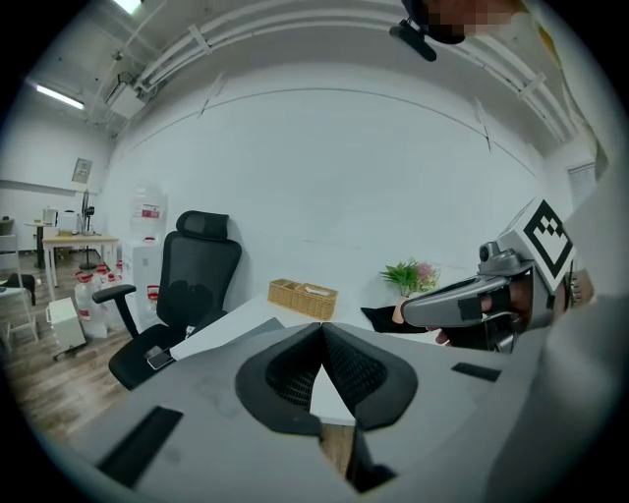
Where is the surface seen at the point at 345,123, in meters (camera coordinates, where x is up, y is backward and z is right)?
(0.765, -0.718, 0.166)

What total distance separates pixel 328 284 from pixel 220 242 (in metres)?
0.644

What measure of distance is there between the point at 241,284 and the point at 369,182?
36.23 inches

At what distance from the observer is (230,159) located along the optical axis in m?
0.809

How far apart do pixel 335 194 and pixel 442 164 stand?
0.698m

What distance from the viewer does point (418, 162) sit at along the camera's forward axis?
679mm

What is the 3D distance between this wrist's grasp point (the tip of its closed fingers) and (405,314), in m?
0.084

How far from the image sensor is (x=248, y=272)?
80.7cm

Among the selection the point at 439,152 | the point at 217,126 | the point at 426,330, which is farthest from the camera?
the point at 217,126

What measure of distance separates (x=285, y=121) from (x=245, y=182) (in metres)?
0.476

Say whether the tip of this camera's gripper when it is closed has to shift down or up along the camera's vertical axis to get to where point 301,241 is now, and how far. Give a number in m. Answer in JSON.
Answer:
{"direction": "up", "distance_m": 0.105}

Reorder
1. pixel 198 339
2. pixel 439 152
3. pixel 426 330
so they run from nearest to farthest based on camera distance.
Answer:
pixel 198 339 → pixel 426 330 → pixel 439 152

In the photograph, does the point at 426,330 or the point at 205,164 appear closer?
the point at 426,330

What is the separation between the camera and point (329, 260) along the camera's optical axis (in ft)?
2.473

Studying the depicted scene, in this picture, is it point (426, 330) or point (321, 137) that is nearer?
point (426, 330)

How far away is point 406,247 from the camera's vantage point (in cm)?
70.7

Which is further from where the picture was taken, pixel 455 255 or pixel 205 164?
pixel 205 164

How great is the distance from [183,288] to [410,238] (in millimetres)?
1268

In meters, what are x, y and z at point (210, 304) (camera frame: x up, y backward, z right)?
(-0.284, -0.669, -0.569)

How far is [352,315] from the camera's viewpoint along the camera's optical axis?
64.1cm

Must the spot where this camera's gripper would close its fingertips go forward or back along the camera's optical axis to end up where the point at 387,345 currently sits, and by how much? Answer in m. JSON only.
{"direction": "back", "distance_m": 0.042}

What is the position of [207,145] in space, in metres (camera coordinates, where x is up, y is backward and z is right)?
(0.798, -0.831, -0.830)

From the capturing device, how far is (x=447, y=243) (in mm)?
674

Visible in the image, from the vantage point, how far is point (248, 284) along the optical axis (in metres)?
0.808

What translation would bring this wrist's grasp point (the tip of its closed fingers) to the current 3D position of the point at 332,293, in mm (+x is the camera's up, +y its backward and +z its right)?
(-132, -526, 58)

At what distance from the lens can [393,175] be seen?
70.1 cm

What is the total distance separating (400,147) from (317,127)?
0.499 meters
